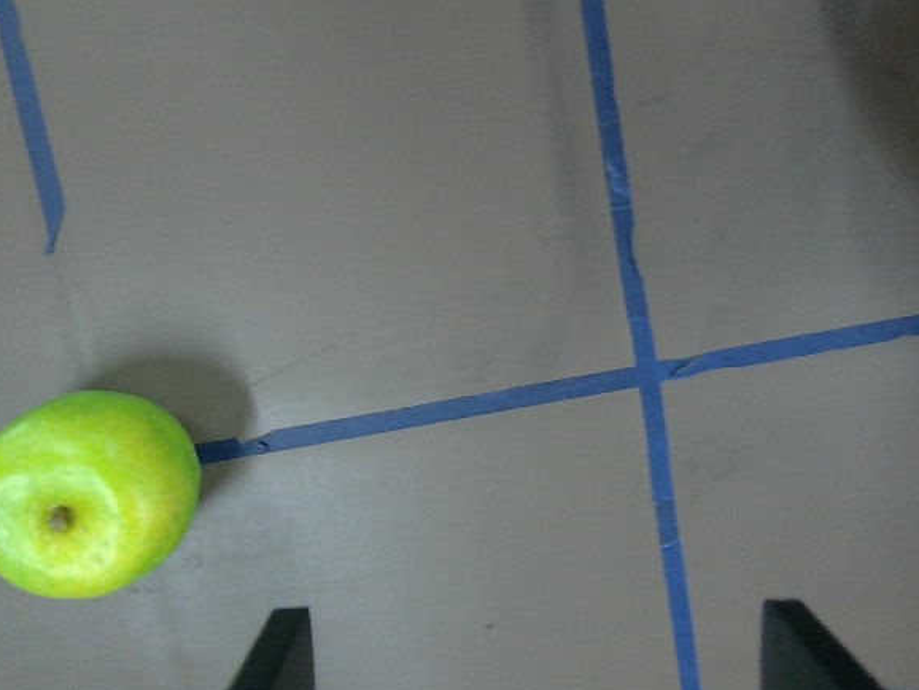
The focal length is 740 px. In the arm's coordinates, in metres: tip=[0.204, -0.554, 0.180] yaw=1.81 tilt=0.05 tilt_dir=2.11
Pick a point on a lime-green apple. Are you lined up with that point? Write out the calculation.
Lime-green apple: pixel (83, 493)
Going straight down, the gripper lands at: (486, 442)
Gap right in the image ≈ -0.154 m
Gap up in the image ≈ -0.002 m
Image right, in the arm's axes = (cos(yaw), sin(yaw)) = (cos(1.81), sin(1.81)) = (-0.237, 0.972)
Image up, in the arm's axes = (-sin(yaw), cos(yaw)) = (-0.972, -0.237)
Move = gap right × image right + gap up × image up = -0.154 × (-0.237, 0.972) + (-0.002) × (-0.972, -0.237) = (0.038, -0.149) m
Target = tip + move = (0.204, -0.554) + (0.038, -0.149) = (0.242, -0.703) m
Distance to move = √(0.038² + (-0.149)²) = 0.154 m
Lined up (within 0.02 m)? 0.154 ≥ 0.02, so no
